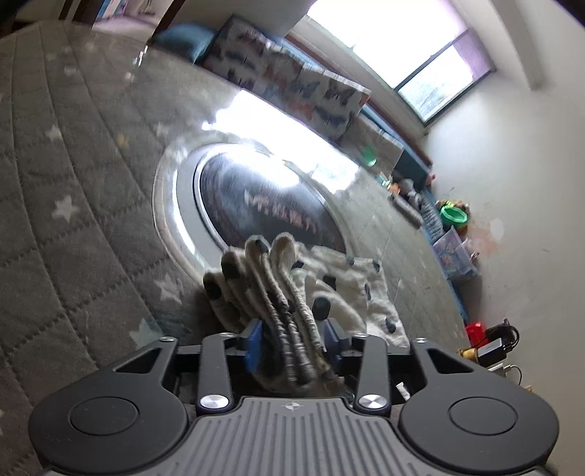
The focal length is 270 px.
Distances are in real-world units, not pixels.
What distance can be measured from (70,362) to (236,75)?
64.92 inches

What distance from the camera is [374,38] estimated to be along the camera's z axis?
198.0 cm

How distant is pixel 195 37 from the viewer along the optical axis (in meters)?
0.905

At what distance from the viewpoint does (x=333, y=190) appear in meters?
0.483

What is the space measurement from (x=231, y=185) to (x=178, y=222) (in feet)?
0.326

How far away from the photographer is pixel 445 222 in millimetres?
2104

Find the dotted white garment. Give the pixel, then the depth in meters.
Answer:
[329, 289], 0.257 meters

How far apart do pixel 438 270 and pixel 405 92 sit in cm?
271.6

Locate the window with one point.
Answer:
(431, 51)

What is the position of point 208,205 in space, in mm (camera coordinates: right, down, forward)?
(-85, -51, 258)

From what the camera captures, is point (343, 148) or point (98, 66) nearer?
point (98, 66)

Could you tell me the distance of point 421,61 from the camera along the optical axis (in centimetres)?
214.7

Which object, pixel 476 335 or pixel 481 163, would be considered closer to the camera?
pixel 476 335

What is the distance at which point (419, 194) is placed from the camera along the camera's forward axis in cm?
243.8

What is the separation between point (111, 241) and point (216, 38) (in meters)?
1.704

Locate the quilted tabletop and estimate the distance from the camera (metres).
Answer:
(72, 176), 0.162 metres

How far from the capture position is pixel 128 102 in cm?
24.8

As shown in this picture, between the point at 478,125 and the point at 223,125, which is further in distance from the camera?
the point at 478,125

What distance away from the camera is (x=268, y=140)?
0.427 meters

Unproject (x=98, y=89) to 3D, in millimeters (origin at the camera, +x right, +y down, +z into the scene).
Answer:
(-242, -207, 222)
